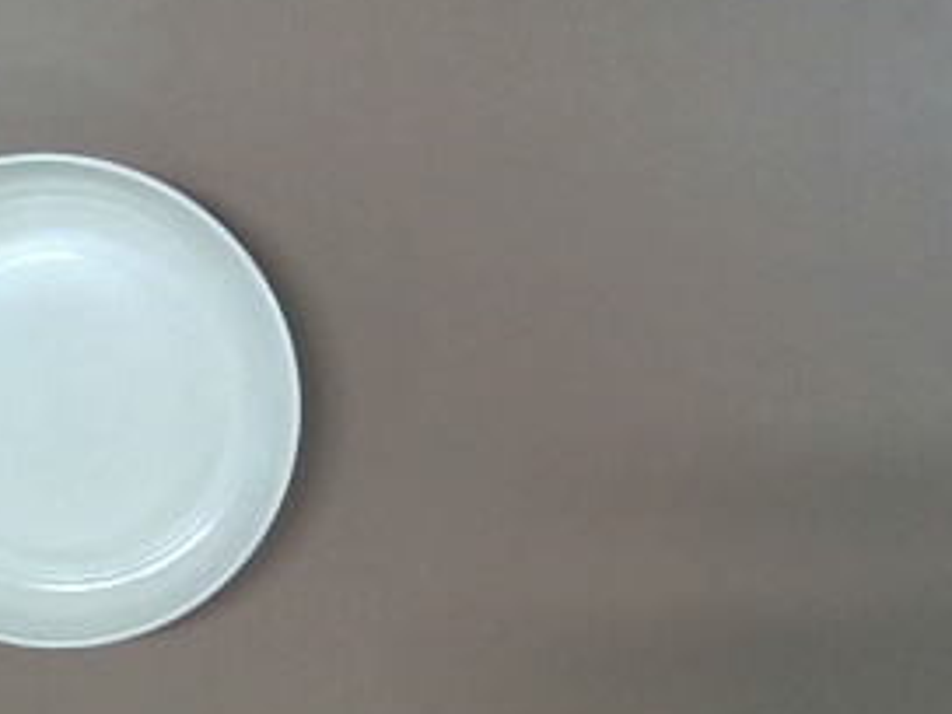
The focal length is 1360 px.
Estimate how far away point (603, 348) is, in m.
0.554
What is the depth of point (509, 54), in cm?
53.7
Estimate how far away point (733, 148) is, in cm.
54.1
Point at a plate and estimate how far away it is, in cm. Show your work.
Pixel: (47, 351)
Edges: (50, 155), (50, 645)
Size in pixels = 645 - 155 = 490 px
Real size: about 19.9 cm
Depth = focal length * real size / size in pixels = 1360 * 19.9 / 490 = 55.2 cm
